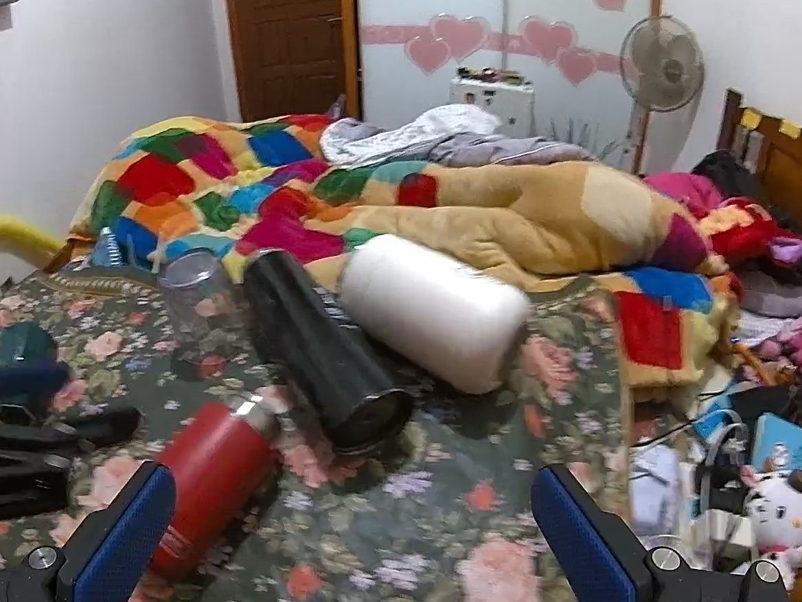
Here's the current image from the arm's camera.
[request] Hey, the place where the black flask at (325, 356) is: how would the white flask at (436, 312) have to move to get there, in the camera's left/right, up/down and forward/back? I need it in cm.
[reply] Left by 7.5 centimetres, down by 3.0 centimetres and back by 0.6 centimetres.
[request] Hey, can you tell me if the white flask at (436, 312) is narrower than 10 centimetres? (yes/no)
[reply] Yes.
